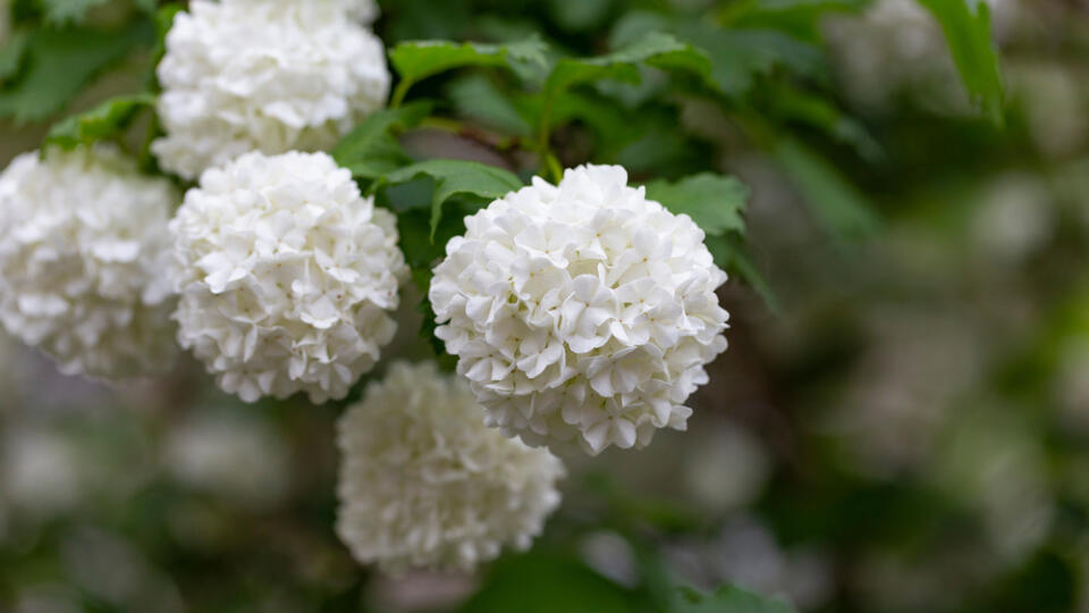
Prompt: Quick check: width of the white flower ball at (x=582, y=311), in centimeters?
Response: 6.9

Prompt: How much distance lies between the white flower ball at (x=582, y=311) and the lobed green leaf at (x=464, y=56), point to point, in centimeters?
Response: 10.1

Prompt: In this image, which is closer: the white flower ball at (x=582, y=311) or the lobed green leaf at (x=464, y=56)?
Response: white flower ball

